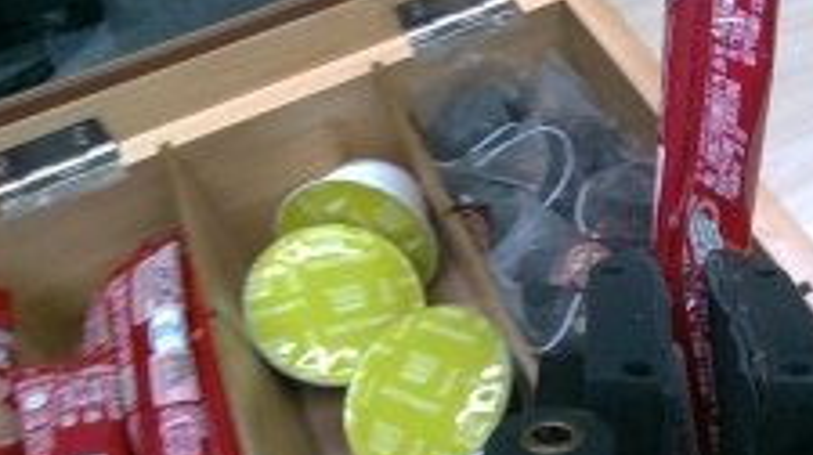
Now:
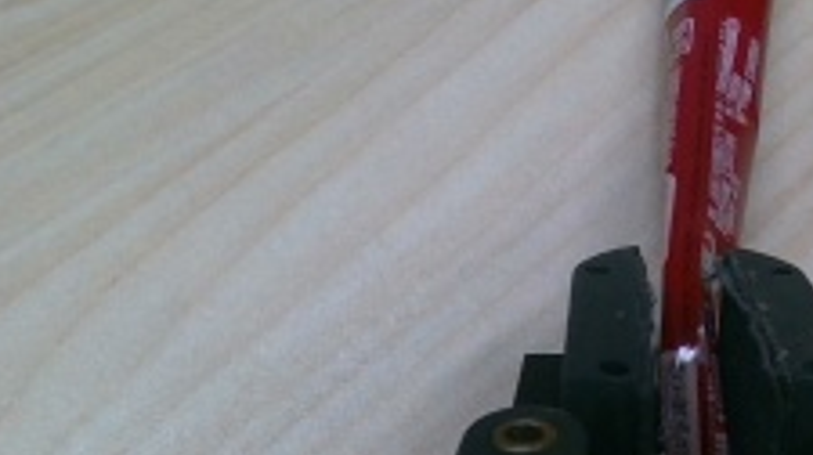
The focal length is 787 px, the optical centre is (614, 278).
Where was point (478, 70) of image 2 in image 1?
out of view
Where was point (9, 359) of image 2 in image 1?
out of view
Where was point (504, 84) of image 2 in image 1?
out of view
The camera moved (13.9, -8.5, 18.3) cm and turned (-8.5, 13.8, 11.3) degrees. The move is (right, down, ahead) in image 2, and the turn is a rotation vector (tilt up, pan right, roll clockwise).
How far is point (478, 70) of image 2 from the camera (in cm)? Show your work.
In image 1: out of view, so can't triangulate
Estimated depth ≈ 15.2 cm
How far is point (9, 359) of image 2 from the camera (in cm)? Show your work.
In image 1: out of view, so can't triangulate
Estimated depth ≈ 12.3 cm
